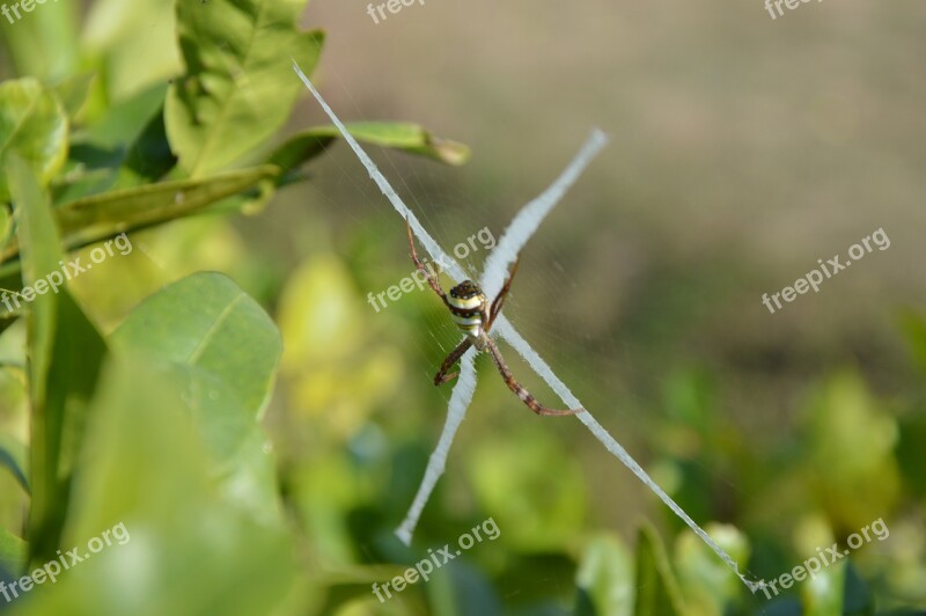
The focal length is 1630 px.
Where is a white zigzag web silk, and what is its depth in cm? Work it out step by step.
Position in the image: (506, 329)
Opposite edges: (293, 60), (751, 588)
Size in the image = √((751 − 293)² + (588 − 60)²) = 699 px
Physical size ≈ 13.2 cm
Depth = focal length × physical size ÷ size in the image = 1630 × 13.2 ÷ 699 = 30.8 cm
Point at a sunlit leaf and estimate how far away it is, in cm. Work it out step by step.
Position in the image: (51, 364)
Opposite edges: (20, 159), (58, 548)
Size in the image = √((58 − 20)² + (548 − 159)²) = 391 px
Physical size ≈ 5.1 cm
Depth = focal length × physical size ÷ size in the image = 1630 × 5.1 ÷ 391 = 21.3 cm
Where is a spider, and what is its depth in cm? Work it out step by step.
Position in the image: (477, 329)
Opposite edges: (405, 222), (535, 412)
Size in the image = √((535 − 405)² + (412 − 222)²) = 230 px
Physical size ≈ 4.0 cm
Depth = focal length × physical size ÷ size in the image = 1630 × 4.0 ÷ 230 = 28.3 cm
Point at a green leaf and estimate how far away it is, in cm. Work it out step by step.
Position in the image: (215, 371)
Opposite edges: (178, 283), (276, 514)
Size in the image = √((276 − 178)² + (514 − 283)²) = 251 px
Physical size ≈ 3.7 cm
Depth = focal length × physical size ÷ size in the image = 1630 × 3.7 ÷ 251 = 24.0 cm
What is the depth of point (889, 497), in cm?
39.6
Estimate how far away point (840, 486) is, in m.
0.41
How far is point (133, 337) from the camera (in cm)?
23.9
